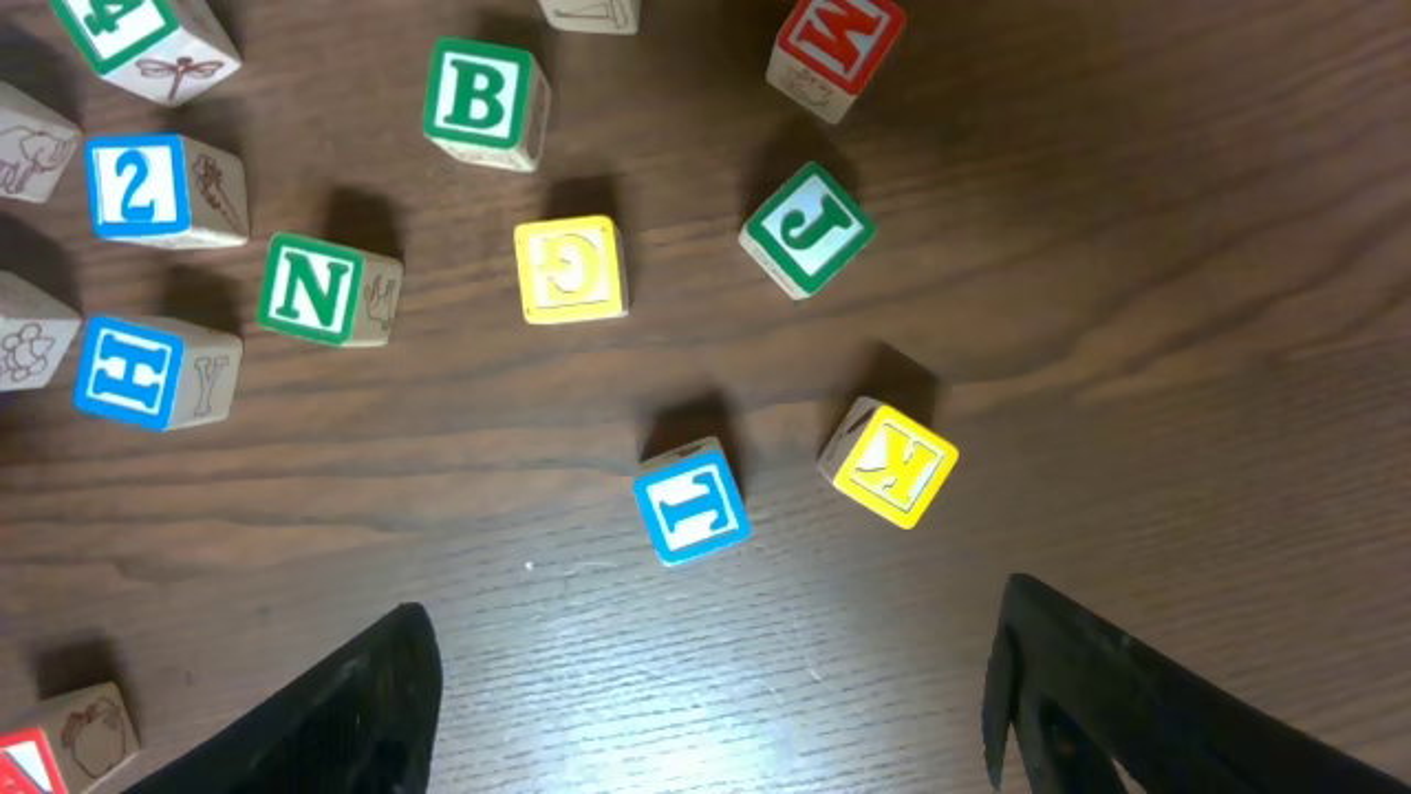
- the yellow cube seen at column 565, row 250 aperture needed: 0.031 m
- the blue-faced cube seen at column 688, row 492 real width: 0.030 m
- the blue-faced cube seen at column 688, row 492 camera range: 0.222 m
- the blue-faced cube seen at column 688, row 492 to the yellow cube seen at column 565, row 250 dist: 0.083 m
